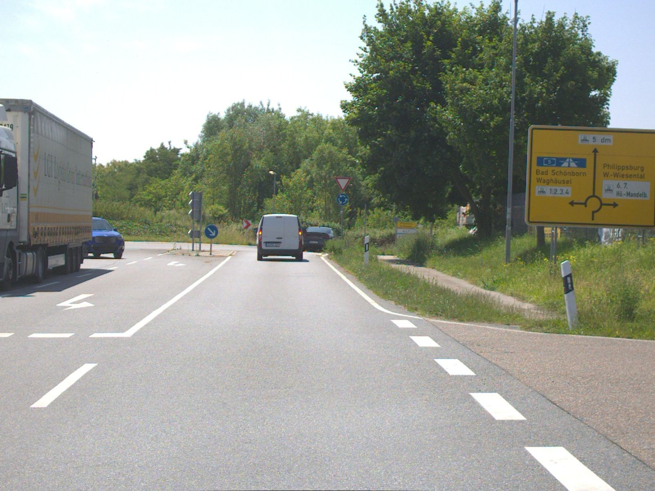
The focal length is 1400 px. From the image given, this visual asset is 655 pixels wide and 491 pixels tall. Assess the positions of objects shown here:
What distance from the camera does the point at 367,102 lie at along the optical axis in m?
60.6

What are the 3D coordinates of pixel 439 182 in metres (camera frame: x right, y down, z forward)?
(4.53, -2.56, 57.05)

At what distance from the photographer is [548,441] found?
9.57m

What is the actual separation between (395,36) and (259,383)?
4724 cm

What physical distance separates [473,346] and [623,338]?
8.61 ft

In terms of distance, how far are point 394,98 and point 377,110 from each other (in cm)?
118

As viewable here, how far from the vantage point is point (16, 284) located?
28789mm

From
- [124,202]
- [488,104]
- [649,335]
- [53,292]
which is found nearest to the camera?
[649,335]

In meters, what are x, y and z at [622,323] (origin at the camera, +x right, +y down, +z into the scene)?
(3.89, 1.02, 18.60)

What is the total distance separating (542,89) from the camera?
140 feet

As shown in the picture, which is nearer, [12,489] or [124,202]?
[12,489]

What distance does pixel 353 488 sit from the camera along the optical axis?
7.90 m

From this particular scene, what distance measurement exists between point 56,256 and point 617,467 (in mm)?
25740

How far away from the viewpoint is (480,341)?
1710 centimetres

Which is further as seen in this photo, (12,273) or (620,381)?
(12,273)

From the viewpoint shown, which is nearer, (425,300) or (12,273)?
(425,300)

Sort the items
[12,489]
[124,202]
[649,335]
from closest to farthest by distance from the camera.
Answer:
[12,489] → [649,335] → [124,202]

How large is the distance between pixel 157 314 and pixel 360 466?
41.9 ft

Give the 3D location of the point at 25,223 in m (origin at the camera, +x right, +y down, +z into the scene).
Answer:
(-6.22, -0.45, 28.78)

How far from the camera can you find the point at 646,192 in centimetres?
3420

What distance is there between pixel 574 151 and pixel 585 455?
25.7 m

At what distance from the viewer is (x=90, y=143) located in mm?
38984

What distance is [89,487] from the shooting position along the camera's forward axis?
312 inches
